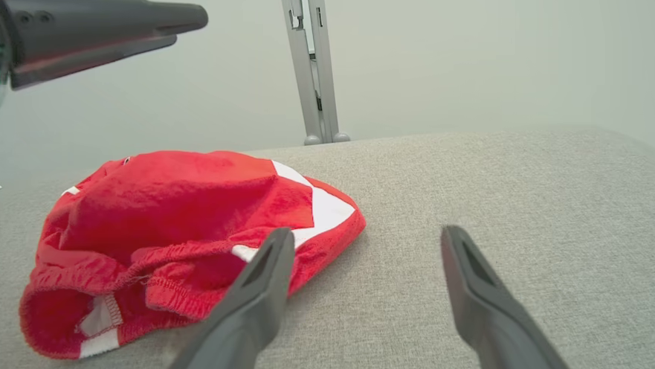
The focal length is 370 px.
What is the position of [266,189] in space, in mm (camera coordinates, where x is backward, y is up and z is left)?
(-266, -4, 43)

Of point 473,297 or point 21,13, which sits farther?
point 21,13

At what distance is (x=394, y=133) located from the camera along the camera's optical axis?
0.862 m

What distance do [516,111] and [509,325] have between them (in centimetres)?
86.3

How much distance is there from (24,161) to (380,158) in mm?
945

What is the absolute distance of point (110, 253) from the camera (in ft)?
0.778

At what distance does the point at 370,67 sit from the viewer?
0.798 meters

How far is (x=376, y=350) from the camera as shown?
0.691ft

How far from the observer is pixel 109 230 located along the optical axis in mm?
234

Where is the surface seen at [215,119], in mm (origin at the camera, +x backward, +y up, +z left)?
(-866, 147, 254)

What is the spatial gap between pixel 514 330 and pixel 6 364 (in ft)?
1.019

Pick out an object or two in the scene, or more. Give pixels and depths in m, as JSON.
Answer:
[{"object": "garment", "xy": [175, 225], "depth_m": 0.243}]

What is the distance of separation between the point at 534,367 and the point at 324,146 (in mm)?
446

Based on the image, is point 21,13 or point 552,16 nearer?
point 21,13

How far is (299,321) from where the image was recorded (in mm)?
234

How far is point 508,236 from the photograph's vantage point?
0.914 ft

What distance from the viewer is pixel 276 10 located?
75.5 cm
